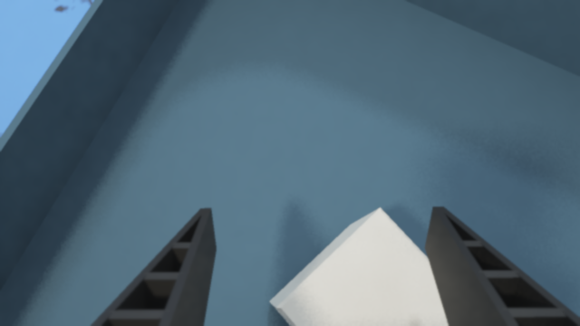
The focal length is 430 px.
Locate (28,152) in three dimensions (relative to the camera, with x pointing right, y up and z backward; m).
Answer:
(-0.093, 0.004, -0.155)

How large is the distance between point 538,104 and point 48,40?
247mm

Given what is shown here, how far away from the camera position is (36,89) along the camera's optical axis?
0.147m

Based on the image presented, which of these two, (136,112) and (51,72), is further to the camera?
(136,112)

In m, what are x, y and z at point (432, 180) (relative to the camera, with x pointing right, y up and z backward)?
(0.068, -0.008, -0.206)

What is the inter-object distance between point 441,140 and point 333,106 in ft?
0.183

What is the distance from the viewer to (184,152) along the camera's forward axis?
199mm

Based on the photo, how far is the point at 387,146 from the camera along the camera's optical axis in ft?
0.685

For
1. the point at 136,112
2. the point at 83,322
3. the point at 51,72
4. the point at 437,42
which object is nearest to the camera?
the point at 51,72

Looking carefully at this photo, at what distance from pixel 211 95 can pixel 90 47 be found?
0.194 ft

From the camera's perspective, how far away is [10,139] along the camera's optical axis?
0.143 meters

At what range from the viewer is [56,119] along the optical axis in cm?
16.3

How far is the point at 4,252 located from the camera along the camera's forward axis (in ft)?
0.549

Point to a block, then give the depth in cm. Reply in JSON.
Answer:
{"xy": [364, 282], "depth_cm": 14.3}

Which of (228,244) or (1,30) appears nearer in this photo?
(228,244)

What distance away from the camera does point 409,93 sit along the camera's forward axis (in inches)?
8.55

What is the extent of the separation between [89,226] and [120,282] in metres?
0.027

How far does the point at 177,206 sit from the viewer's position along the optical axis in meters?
0.192

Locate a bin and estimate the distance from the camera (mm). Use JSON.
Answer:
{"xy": [287, 143], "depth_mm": 204}
